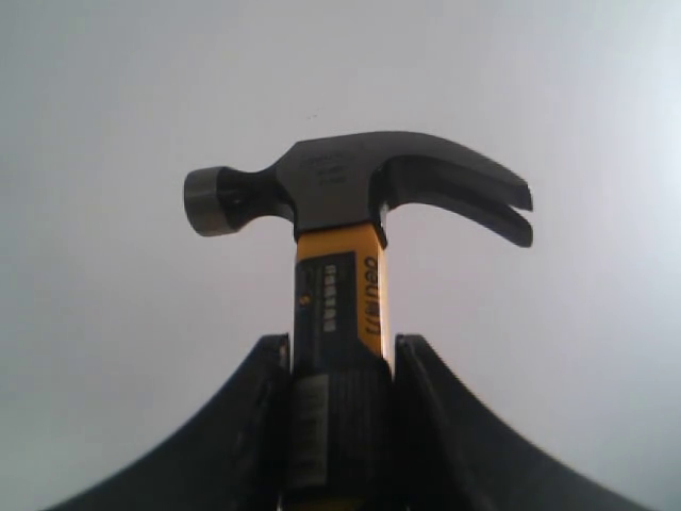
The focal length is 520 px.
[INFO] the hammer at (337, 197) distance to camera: 0.127 m
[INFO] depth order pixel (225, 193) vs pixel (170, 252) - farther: Pixel (170, 252)
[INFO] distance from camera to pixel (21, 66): 0.400 m
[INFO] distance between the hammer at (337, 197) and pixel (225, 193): 0.031 m
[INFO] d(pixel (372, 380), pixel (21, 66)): 0.419 m
